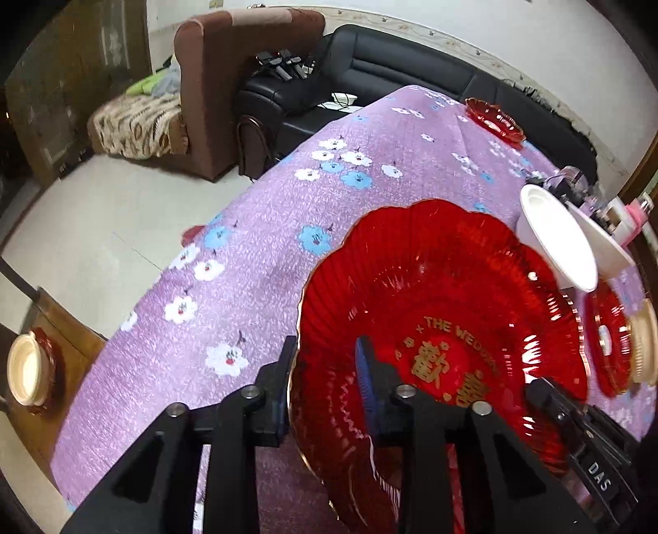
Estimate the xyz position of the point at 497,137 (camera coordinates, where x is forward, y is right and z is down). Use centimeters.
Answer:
(37.9, 35.2, -29.1)

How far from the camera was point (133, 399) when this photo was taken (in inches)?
3.73

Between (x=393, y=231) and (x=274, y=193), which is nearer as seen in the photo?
(x=393, y=231)

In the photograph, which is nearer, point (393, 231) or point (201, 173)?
point (393, 231)

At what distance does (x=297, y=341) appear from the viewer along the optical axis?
0.331 feet

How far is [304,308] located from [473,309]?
0.418 ft

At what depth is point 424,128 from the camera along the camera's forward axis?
301 mm

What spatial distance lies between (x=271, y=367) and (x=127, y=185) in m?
1.798

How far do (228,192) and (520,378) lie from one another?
55.05 inches

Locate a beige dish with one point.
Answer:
[643, 341]

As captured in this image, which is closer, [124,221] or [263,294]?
[263,294]

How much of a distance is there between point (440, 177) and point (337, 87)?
128.1 cm

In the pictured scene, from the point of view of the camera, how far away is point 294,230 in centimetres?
16.5

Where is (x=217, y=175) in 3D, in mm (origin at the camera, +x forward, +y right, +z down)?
(1279, -641, -591)

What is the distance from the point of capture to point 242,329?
0.417 ft

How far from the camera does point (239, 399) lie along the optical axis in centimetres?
7.2

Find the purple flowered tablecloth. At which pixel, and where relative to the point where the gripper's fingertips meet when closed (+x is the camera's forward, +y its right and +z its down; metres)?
(254, 246), offset (0.024, -0.047, -0.054)

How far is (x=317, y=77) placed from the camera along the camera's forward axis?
1015 millimetres

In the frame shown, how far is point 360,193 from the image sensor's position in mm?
194
